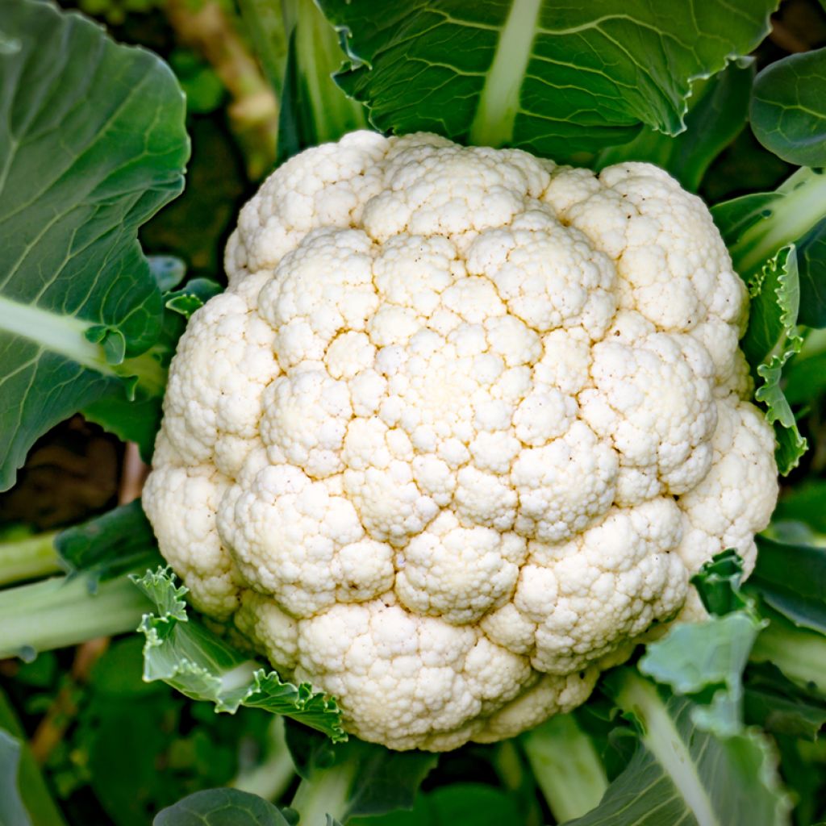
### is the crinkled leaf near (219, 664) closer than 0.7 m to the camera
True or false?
True.

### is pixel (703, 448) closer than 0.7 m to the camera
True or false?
True.

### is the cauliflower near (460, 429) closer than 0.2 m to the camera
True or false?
False.

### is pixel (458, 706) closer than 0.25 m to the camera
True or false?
False.

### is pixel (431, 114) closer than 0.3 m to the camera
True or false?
False.

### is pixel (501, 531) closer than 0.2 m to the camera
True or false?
False.

